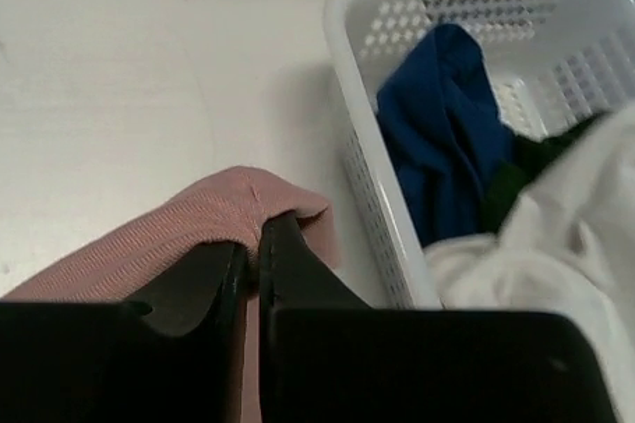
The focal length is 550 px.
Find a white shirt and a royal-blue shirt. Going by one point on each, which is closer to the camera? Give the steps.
White shirt: pixel (618, 226), depth ≈ 26.0 cm
Royal-blue shirt: pixel (437, 134), depth ≈ 32.1 cm
Depths: 26.0 < 32.1
Closer: white shirt
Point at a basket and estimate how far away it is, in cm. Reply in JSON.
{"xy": [360, 105], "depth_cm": 29.2}
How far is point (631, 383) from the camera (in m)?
0.234
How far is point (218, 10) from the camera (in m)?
0.412
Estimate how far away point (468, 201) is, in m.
0.317
